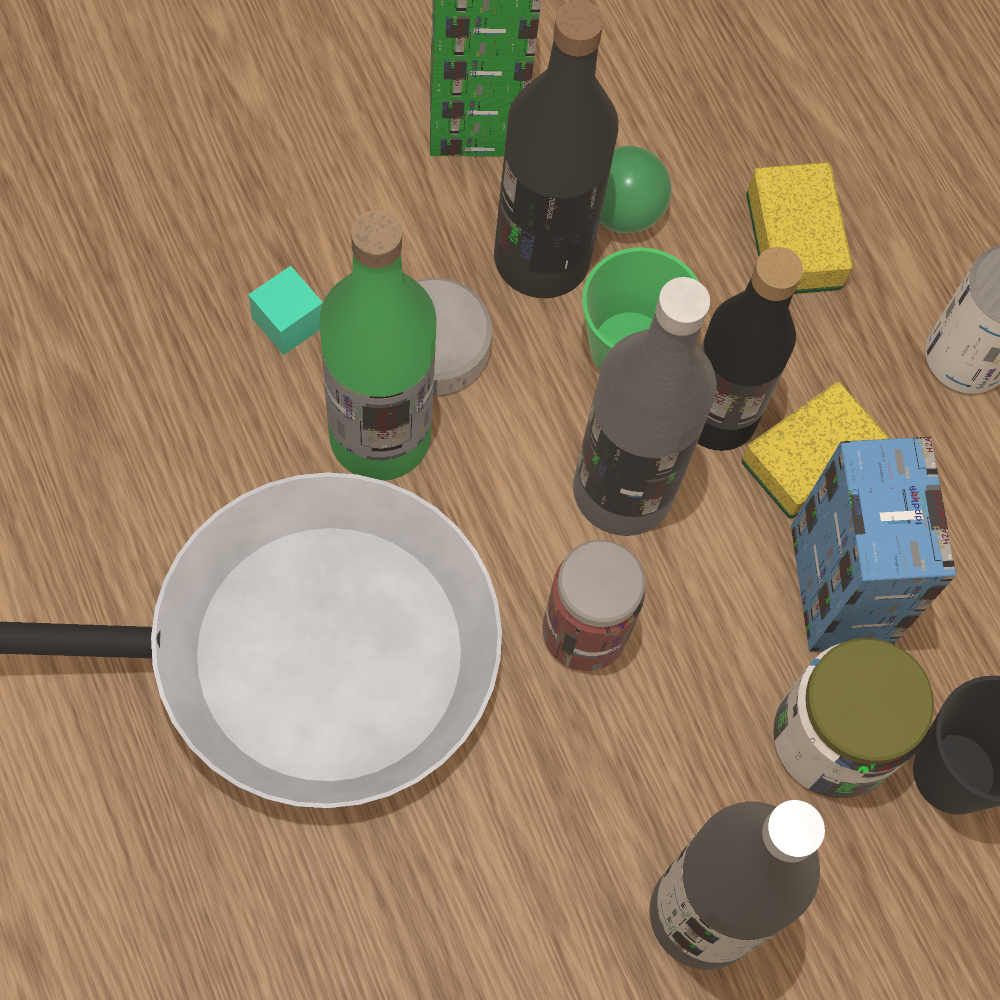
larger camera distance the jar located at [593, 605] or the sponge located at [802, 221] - the sponge
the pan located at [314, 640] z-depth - 128 centimetres
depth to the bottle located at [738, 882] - 102 centimetres
